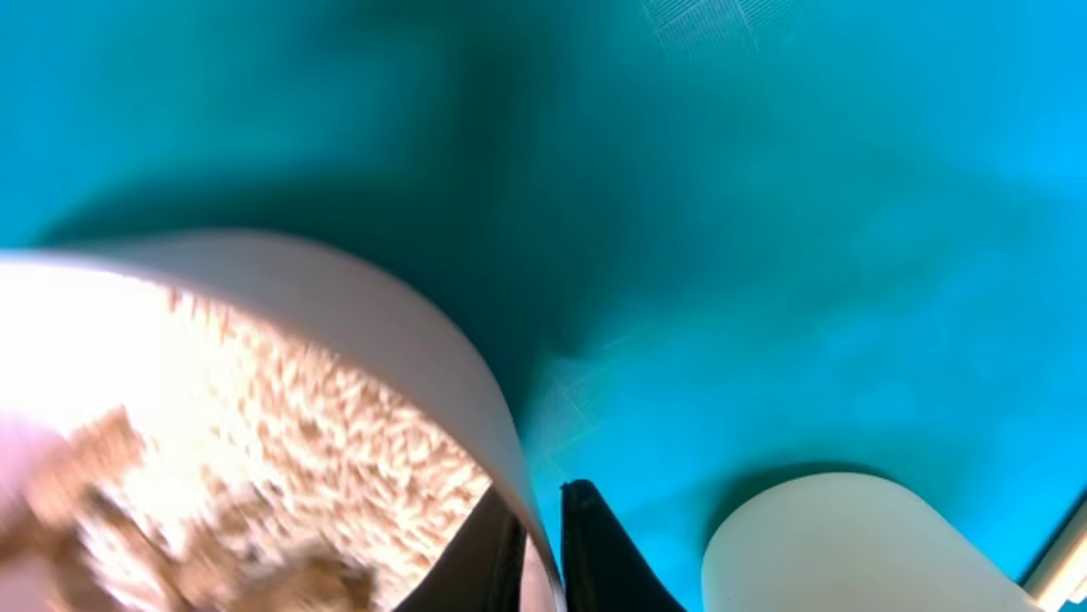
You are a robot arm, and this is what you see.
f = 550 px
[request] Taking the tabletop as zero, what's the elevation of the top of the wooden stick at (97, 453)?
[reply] 0.021 m
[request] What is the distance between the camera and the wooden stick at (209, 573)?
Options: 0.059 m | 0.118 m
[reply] 0.118 m
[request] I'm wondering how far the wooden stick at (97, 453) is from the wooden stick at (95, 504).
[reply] 0.012 m
